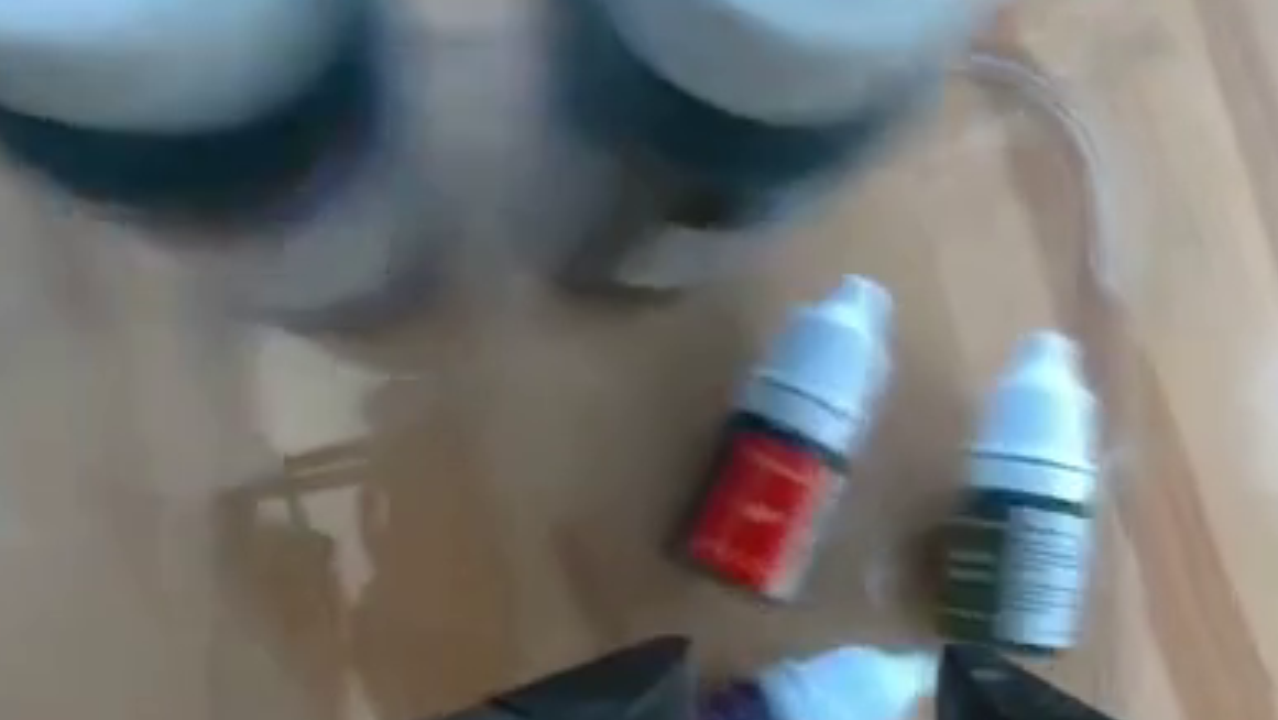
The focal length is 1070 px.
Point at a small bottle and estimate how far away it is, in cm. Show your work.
Position in the image: (1018, 536)
Edges: (965, 487), (1094, 495)
Span in the image = sqrt((1094 - 965)^2 + (495 - 487)^2) = 129 px
Real span: about 1.9 cm
Depth = focal length * real span / span in the image = 1070 * 1.9 / 129 = 15.8 cm
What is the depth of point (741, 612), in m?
0.169
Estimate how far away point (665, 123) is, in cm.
8.2
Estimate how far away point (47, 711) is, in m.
0.150
